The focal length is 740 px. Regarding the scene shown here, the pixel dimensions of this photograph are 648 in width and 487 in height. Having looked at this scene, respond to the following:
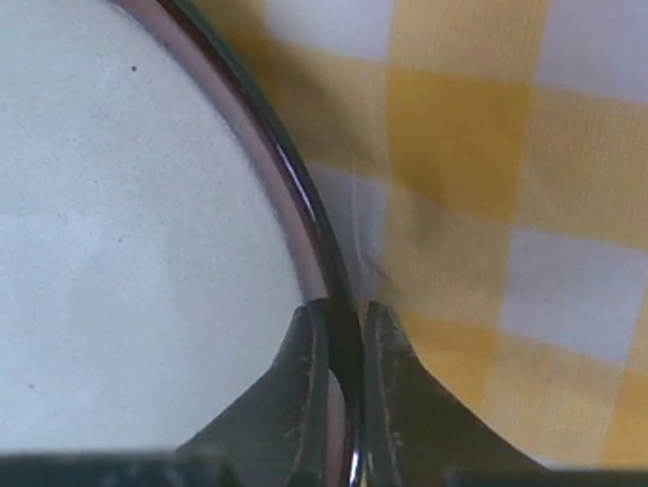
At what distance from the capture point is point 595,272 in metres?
0.13

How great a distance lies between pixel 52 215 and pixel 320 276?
0.07 m

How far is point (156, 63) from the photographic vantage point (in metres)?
0.14

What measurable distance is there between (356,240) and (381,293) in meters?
0.01

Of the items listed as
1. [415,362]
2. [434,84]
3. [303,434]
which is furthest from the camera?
[434,84]

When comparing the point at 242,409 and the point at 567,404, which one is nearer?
the point at 242,409

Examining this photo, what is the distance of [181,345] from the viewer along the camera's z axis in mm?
166

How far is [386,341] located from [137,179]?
67 mm

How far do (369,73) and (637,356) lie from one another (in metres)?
0.07

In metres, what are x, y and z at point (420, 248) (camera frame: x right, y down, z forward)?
(0.019, 0.001, 0.142)

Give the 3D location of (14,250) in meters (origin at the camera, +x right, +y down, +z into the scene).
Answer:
(-0.073, 0.002, 0.177)

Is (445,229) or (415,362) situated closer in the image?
(415,362)

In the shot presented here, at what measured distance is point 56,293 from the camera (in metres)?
0.18

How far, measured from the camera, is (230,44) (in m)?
0.14

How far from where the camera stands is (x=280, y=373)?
4.06 inches

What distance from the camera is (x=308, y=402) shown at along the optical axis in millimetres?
93

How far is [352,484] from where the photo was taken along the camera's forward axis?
0.14m

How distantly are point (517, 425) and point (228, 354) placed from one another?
63mm

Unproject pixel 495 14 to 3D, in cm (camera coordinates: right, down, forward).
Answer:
(2.9, -3.8, 12.1)

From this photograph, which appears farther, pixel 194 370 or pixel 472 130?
pixel 194 370

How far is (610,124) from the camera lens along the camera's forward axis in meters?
0.12

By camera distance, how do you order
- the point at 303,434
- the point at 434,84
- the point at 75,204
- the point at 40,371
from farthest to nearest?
the point at 40,371, the point at 75,204, the point at 434,84, the point at 303,434
